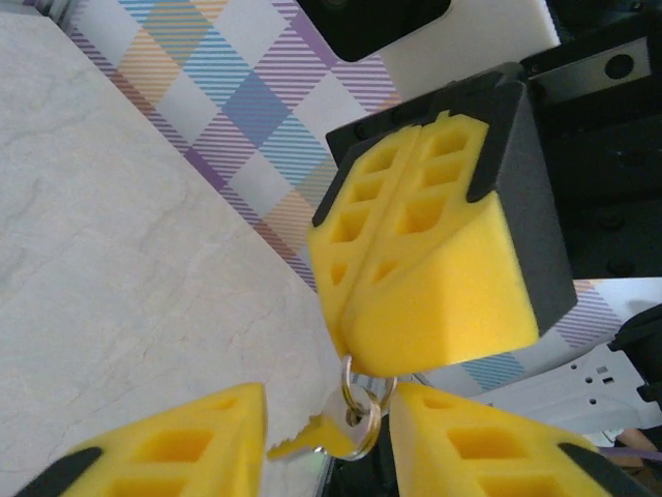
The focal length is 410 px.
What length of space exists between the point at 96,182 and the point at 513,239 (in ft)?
1.732

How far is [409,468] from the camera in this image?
6.9 cm

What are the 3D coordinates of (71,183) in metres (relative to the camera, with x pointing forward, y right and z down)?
(0.465, -0.292, -0.076)

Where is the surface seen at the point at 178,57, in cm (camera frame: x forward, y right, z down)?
(65.2, -23.7, -31.1)

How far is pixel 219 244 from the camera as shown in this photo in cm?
59.1

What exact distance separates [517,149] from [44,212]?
1.552ft

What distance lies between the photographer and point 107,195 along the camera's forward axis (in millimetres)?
493

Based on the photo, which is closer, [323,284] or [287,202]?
[323,284]

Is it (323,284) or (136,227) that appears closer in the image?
(323,284)

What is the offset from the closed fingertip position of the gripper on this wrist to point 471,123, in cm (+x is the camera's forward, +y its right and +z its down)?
(0.2, 3.3, -6.5)

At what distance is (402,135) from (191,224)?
508 mm

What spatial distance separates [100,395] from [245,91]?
0.486 m

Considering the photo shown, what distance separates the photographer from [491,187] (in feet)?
0.244

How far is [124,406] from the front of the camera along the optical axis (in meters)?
0.366

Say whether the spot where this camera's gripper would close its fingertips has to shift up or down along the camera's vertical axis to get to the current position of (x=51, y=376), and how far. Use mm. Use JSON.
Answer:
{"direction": "down", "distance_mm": 71}

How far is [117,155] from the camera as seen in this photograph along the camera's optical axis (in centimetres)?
54.3

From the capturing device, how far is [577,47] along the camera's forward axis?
0.106 metres

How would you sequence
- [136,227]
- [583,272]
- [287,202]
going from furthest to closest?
[287,202], [136,227], [583,272]

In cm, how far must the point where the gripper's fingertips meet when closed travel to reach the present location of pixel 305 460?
43.7

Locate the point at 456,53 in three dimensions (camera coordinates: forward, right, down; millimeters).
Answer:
(123, 40, -60)

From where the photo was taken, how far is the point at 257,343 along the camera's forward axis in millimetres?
530

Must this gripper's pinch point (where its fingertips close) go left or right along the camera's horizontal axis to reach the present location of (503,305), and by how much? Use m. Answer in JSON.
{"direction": "right", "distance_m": 0.033}

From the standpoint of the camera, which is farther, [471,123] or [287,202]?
[287,202]

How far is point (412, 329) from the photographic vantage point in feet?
0.249

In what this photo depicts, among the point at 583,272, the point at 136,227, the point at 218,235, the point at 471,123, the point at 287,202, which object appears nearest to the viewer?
the point at 471,123

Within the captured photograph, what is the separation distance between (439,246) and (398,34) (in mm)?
82

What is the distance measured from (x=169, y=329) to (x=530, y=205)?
0.432m
